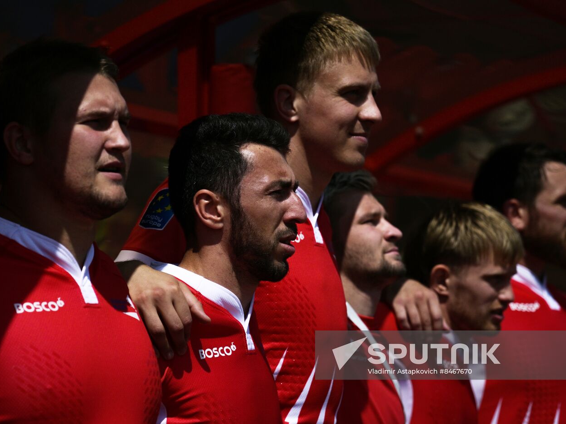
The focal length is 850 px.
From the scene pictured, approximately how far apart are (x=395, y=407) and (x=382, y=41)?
7.02ft

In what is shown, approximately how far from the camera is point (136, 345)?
2.32 meters

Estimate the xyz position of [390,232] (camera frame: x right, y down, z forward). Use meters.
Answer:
(0.47, 0.09, 3.73)

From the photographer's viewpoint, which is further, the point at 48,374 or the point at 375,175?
the point at 375,175

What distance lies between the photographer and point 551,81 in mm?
5450

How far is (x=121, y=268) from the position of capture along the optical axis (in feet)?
8.61

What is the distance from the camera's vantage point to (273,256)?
259cm

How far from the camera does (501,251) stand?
4.10 m

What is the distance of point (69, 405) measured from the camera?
2125 mm

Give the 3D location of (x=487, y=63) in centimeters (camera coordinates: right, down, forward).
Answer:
(130, -95, 542)

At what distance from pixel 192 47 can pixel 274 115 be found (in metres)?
0.60

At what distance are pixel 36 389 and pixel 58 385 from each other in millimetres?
56

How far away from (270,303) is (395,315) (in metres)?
1.09

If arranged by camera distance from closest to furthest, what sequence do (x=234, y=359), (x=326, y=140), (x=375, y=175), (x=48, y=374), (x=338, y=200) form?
(x=48, y=374), (x=234, y=359), (x=326, y=140), (x=338, y=200), (x=375, y=175)

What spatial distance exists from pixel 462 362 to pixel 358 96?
145 cm

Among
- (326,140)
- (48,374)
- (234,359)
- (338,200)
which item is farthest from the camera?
(338,200)

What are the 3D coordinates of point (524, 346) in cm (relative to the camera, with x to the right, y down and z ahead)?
(119, 66, 420)

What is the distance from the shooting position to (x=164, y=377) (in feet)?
7.92

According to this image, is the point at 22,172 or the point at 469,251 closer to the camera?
the point at 22,172

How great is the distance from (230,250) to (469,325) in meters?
1.81

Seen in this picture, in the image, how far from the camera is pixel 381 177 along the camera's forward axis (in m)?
6.01

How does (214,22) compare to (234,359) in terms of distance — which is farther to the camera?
(214,22)

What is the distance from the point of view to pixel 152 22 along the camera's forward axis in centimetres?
347
